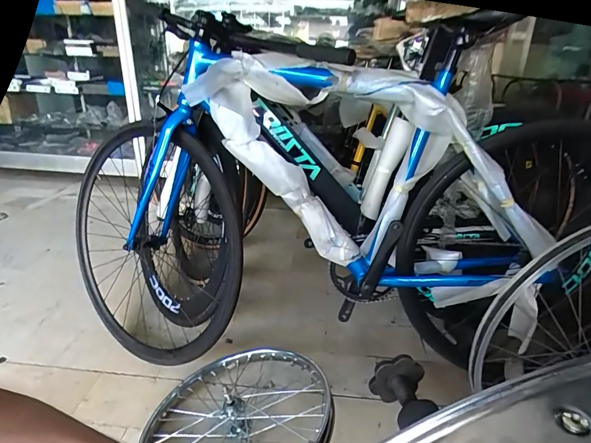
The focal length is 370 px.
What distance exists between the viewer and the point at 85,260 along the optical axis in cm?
119.4

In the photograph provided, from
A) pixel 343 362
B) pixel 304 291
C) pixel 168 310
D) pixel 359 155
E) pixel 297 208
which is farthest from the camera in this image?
pixel 359 155

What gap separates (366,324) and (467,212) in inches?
19.17

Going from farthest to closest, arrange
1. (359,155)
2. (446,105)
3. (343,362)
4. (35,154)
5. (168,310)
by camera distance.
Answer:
(35,154) > (359,155) > (168,310) > (343,362) > (446,105)

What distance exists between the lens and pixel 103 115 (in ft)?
7.872

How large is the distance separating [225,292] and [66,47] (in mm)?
2086

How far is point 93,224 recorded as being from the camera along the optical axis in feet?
3.699

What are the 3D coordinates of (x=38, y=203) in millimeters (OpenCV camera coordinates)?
(-1448, -101, 2107)

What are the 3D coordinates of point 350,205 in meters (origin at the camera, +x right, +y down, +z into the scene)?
(0.165, -0.048, 1.120)

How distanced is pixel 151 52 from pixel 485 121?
80.87 inches

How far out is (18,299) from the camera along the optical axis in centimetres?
130.9

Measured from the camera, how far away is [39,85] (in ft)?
7.635

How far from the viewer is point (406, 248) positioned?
3.340 feet

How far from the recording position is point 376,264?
879 mm

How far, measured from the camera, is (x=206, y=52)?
839 millimetres

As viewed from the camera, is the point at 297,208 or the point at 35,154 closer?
the point at 297,208

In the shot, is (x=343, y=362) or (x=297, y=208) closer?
(x=297, y=208)

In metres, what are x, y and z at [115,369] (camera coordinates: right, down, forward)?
(-0.491, 0.404, 1.023)

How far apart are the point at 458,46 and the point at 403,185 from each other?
30.5cm

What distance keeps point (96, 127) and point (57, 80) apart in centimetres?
33.1

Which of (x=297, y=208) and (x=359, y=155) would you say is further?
(x=359, y=155)

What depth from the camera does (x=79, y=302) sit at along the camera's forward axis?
1260 millimetres

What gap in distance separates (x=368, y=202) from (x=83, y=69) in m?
2.279
